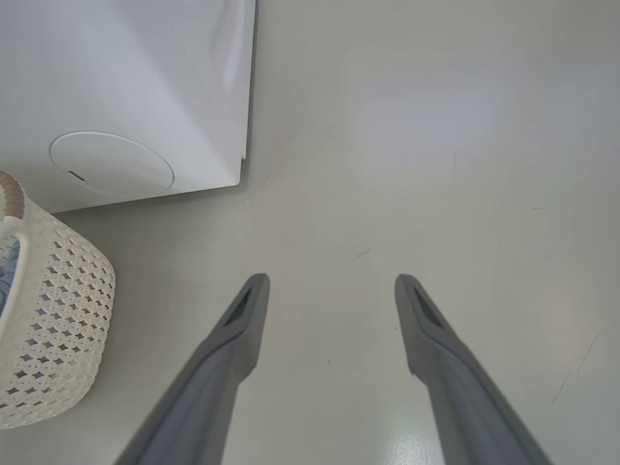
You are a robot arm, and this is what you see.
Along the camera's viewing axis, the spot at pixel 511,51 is 37 cm out.
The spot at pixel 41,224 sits 26 cm from the camera.
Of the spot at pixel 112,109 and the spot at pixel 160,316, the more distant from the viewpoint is the spot at pixel 160,316.
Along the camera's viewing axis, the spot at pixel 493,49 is 38 cm out.
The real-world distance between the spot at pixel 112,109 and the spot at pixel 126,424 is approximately 28 cm.
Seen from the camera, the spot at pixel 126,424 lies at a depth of 30 cm.
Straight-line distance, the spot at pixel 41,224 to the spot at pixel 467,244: 37 cm.
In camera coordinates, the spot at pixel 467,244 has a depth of 29 cm.
